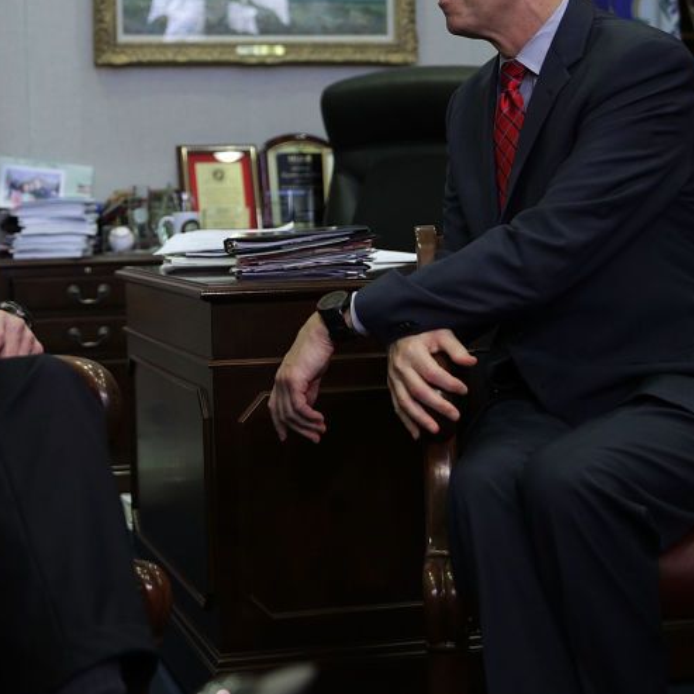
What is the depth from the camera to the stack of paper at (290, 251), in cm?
233.0
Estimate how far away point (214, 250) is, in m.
2.561
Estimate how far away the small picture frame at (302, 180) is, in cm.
472.3
